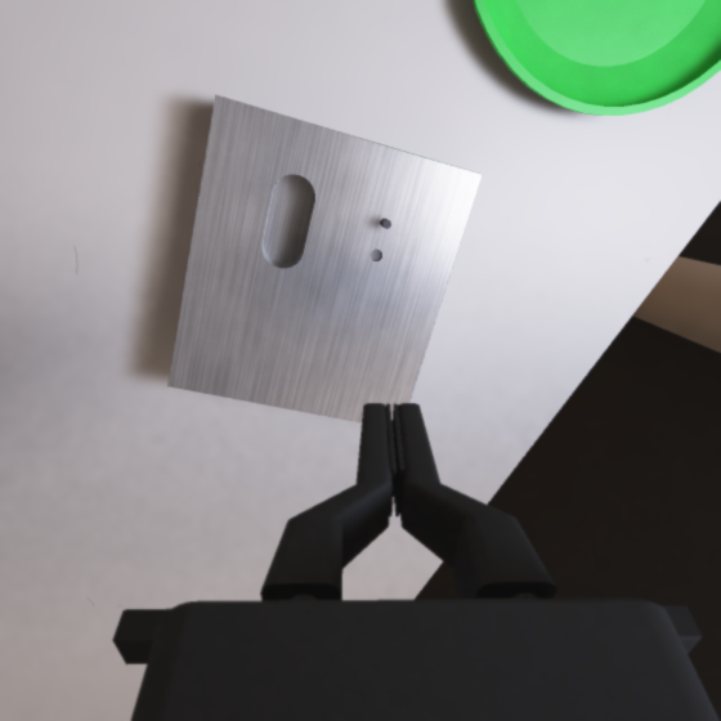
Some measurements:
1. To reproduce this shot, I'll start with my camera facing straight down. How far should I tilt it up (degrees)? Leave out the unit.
21
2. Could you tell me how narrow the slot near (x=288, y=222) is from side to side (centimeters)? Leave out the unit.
2
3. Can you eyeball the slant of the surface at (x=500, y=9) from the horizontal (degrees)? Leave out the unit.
22
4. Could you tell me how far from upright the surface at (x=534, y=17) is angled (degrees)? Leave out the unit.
90
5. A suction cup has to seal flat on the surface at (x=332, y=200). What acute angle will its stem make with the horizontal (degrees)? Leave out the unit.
90
